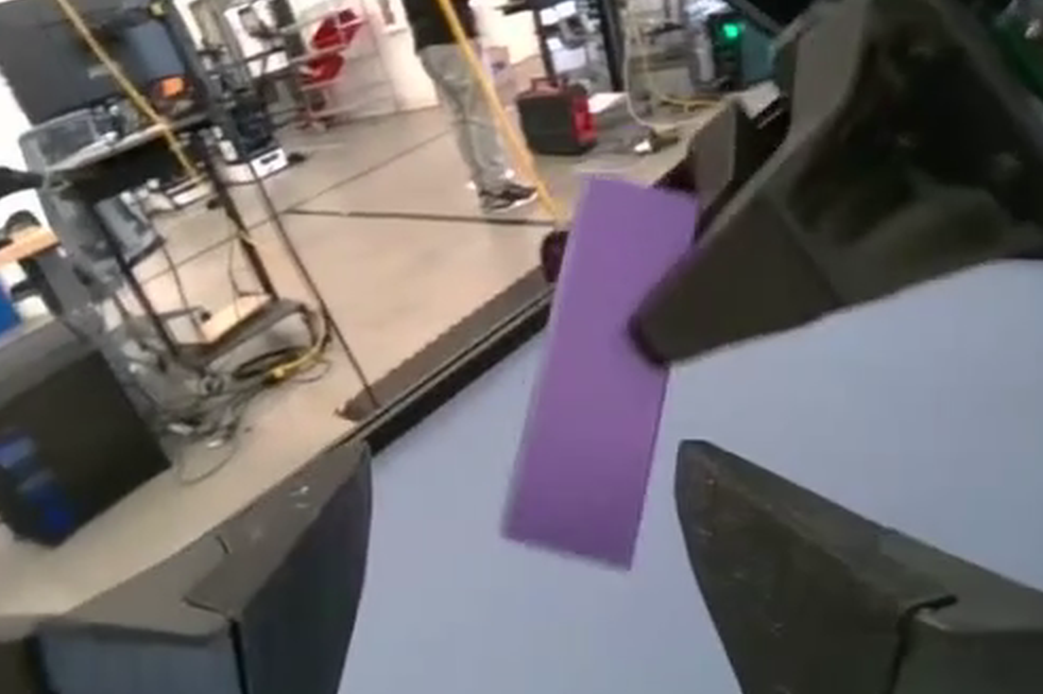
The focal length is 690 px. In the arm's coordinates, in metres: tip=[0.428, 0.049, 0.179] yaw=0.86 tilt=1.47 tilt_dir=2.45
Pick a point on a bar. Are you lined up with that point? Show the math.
Bar: at (595, 370)
Going straight down, the gripper lands: below the image
Error right in the image ≈ 0.017 m
Error up in the image ≈ 0.033 m
Image right, in the arm's axes = (cos(yaw), sin(yaw)) = (cos(0.86), sin(0.86)) = (0.652, 0.758)
Image up, in the arm's axes = (-sin(yaw), cos(yaw)) = (-0.758, 0.652)
Move = error right · image right + error up · image up = 0.017 · (0.652, 0.758) + 0.033 · (-0.758, 0.652) = (-0.014, 0.034) m
Target = tip + move = (0.428, 0.049) + (-0.014, 0.034) = (0.414, 0.083) m
Length of the move = √((-0.014)² + 0.034²) = 0.037 m
Lined up (within 0.02 m)? 0.037 ≥ 0.02, so no
